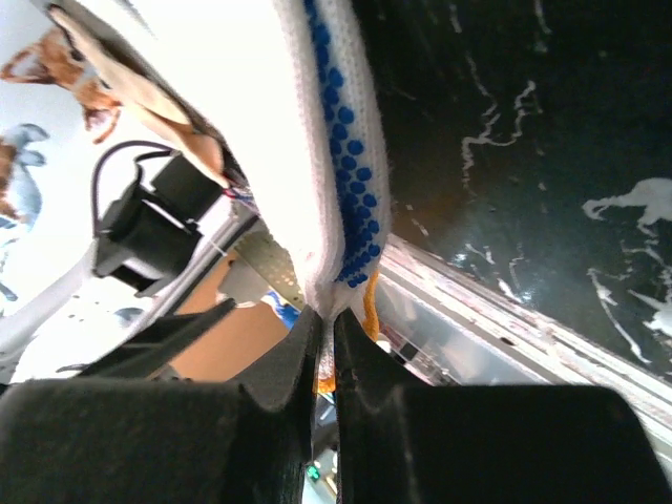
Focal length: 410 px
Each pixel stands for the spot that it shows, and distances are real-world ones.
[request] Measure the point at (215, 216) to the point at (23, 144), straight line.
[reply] 0.315 m
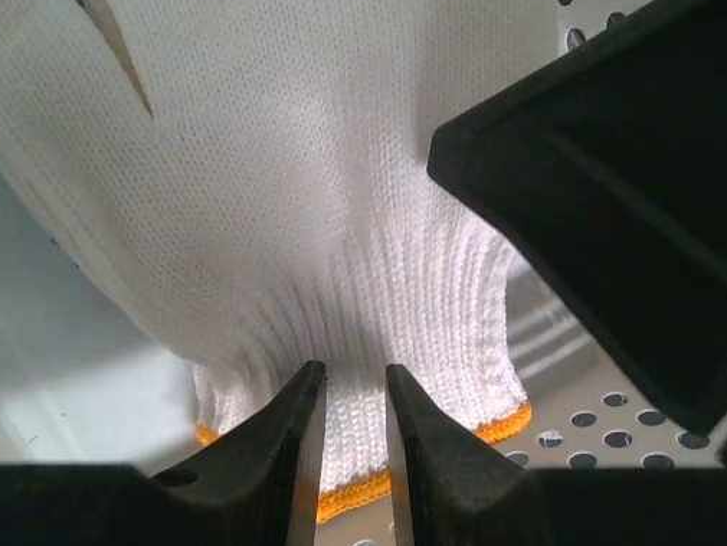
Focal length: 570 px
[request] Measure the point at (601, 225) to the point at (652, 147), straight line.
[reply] 0.015 m
